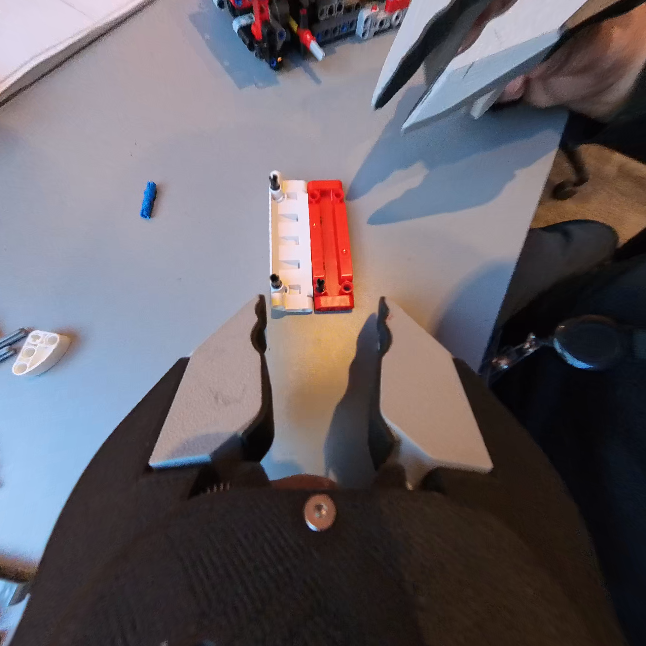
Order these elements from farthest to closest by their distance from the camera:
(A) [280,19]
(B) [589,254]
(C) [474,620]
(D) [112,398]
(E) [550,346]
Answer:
(B) [589,254] > (A) [280,19] > (E) [550,346] > (D) [112,398] > (C) [474,620]

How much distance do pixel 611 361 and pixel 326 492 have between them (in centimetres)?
17.5

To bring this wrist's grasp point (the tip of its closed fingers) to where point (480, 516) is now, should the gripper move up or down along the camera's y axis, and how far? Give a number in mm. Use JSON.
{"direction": "down", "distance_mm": 52}

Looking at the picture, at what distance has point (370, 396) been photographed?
6.04 inches

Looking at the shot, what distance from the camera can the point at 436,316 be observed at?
169mm

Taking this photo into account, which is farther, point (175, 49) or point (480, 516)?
point (175, 49)

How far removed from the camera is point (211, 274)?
0.542 ft

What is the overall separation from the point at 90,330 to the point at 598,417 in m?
0.285

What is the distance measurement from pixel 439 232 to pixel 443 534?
179 millimetres

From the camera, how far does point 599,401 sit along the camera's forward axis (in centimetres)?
15.1

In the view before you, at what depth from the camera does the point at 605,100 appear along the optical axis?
0.641 ft

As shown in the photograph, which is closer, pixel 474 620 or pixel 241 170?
pixel 474 620

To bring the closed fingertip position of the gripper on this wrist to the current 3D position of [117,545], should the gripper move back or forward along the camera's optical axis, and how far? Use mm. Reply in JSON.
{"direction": "back", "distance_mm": 104}

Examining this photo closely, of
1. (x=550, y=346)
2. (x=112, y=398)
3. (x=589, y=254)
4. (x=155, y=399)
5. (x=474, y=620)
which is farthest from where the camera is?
(x=589, y=254)

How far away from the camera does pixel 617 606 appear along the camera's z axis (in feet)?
0.437

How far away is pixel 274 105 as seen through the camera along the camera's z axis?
0.666ft

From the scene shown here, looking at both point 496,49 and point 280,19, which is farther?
point 280,19

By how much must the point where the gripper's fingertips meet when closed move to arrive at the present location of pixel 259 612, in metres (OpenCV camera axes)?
(-0.009, 0.057, -0.113)

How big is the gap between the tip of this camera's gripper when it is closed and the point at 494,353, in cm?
12.5

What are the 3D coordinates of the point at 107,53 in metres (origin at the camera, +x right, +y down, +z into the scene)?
(-0.162, -0.203, 0.204)

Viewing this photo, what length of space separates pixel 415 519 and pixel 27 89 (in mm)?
333

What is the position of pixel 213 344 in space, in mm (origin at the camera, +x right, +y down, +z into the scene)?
(-39, 8, 97)

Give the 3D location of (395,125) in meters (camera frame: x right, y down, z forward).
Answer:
(0.056, -0.151, 0.206)

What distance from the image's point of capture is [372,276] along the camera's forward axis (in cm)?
17.3

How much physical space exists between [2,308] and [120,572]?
0.188 m

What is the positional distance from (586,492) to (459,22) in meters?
0.256

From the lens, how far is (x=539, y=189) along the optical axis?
0.655 feet
